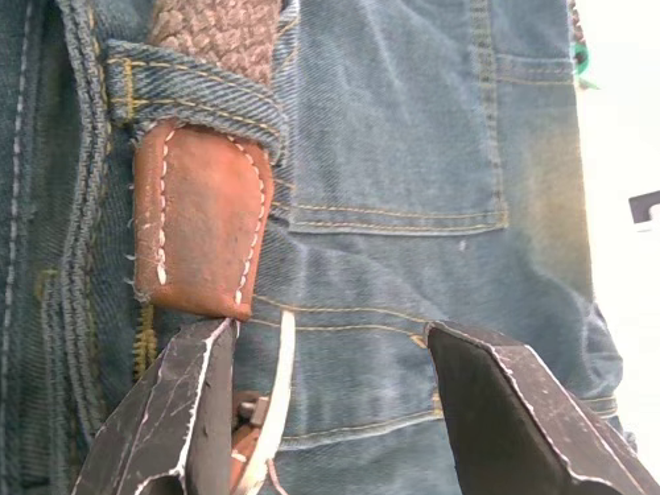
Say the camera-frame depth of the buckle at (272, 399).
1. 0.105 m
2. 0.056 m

1. 0.105 m

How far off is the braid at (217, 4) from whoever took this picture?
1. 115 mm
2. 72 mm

1. 115 mm

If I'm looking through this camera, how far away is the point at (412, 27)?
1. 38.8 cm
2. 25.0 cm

2. 25.0 cm

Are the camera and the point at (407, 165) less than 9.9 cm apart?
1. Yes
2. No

2. No

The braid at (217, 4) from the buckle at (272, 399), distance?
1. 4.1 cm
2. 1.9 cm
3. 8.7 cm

3. 8.7 cm

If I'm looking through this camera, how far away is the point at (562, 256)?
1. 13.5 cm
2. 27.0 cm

2. 27.0 cm

